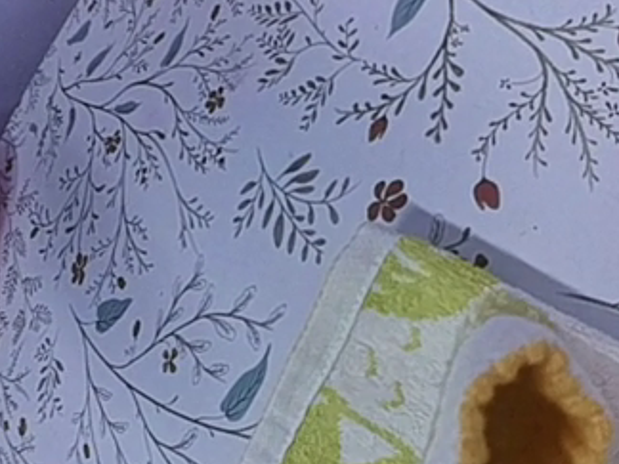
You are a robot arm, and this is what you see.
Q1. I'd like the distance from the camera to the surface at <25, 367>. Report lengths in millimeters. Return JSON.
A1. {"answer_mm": 375}

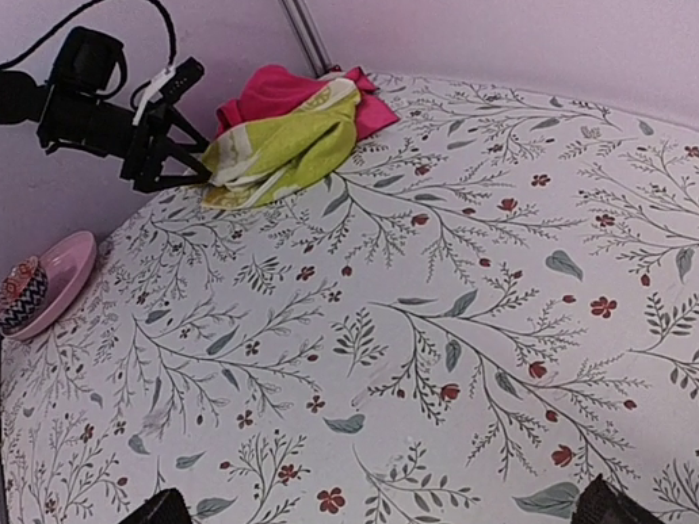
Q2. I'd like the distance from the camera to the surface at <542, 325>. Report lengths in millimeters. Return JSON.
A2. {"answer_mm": 265}

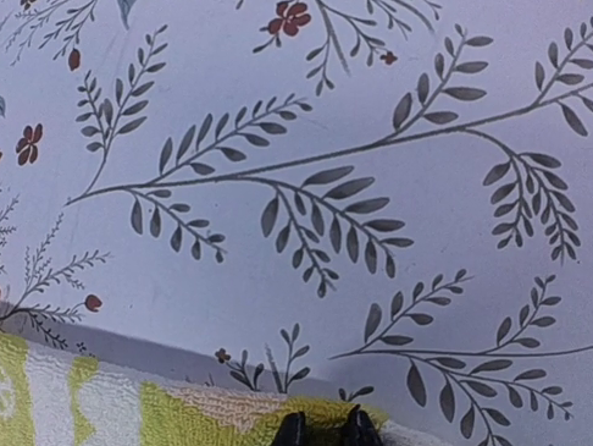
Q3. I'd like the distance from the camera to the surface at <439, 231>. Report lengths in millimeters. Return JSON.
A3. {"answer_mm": 97}

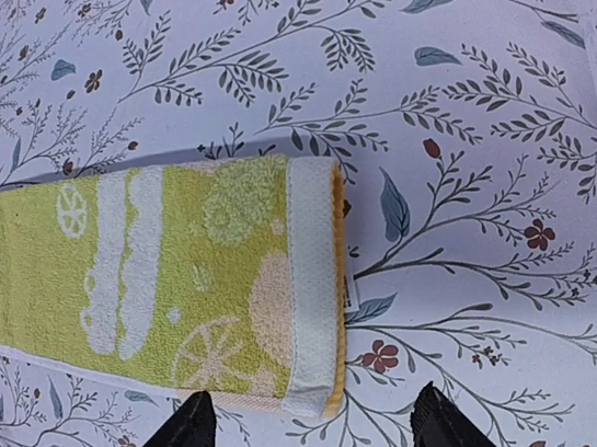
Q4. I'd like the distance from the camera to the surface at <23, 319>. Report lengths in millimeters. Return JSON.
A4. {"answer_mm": 205}

